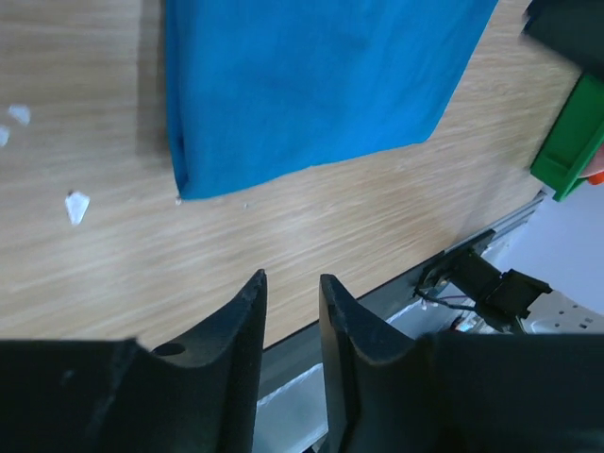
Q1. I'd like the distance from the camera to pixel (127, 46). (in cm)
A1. 13

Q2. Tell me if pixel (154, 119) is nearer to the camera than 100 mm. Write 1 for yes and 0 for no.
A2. 0

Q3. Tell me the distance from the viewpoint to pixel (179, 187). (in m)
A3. 0.16

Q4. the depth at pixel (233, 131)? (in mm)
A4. 154

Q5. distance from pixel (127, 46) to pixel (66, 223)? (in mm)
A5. 80

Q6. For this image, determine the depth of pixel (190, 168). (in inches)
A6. 6

